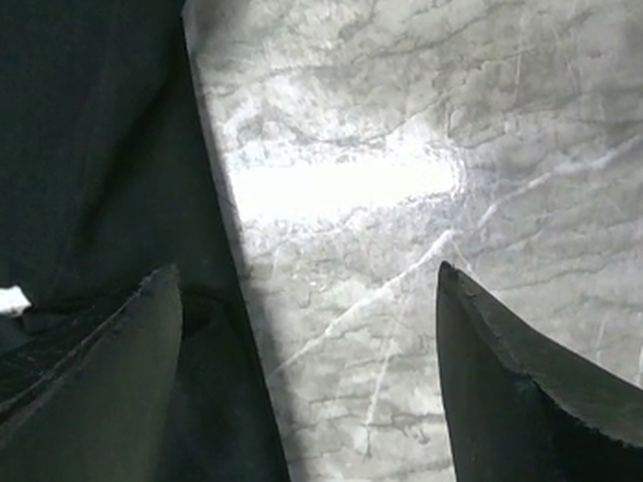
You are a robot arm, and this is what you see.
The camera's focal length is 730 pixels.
| closer to camera (pixel (496, 43) vs pixel (117, 211)) | pixel (496, 43) |
| range pixel (496, 43) to pixel (470, 220) | 4.9 cm |
| pixel (285, 60) depth from viewpoint | 19.6 cm |
| depth to pixel (527, 52) | 17.4 cm |
| pixel (340, 159) distance from lens | 20.3 cm |
